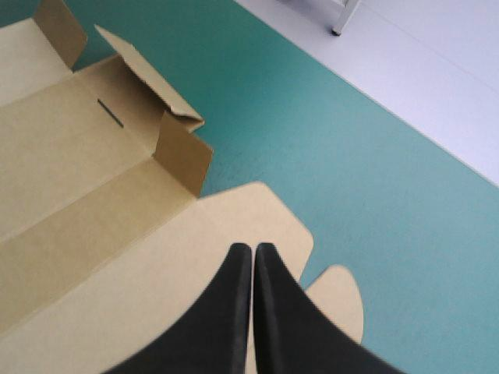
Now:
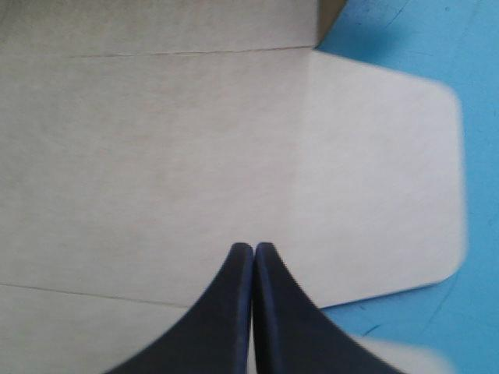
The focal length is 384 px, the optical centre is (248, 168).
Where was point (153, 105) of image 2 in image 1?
[109, 327]
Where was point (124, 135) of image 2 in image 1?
[82, 348]
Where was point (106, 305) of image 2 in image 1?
out of view
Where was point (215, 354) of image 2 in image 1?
on the gripper
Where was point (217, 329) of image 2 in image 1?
on the gripper
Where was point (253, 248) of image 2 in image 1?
on the gripper
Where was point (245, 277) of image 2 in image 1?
on the gripper
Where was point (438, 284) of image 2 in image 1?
out of view
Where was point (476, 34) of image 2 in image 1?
hidden
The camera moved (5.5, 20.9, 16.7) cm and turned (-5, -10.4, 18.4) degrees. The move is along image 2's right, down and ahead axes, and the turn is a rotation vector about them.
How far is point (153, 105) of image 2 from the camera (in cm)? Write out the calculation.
Same point in image 1: (109, 327)
Lens distortion: small
With the camera's turn undone = (109, 327) rotated by (5, 10.4, -18.4) degrees = (233, 307)
Parallax in y = 307 − 105 = 202 px
Pixels from centre = 307 − 168 = 139 px
Depth = (focal length × move down − pixels from centre × move ahead) ÷ parallax = (384 × 20.9 − 139 × 16.7) ÷ 202 = (8025.6 − 2321.3) ÷ 202 = 5704.3 ÷ 202 = 28.2 cm
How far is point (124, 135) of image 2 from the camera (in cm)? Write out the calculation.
Same point in image 1: (82, 348)
Lens distortion: small
With the camera's turn undone = (82, 348) rotated by (5, 10.4, -18.4) degrees = (217, 331)
Parallax in y = 331 − 135 = 196 px
Pixels from centre = 331 − 168 = 163 px
Depth = (focal length × move down − pixels from centre × move ahead) ÷ parallax = (384 × 20.9 − 163 × 16.7) ÷ 196 = (8025.6 − 2722.1) ÷ 196 = 5303.5 ÷ 196 = 27.1 cm
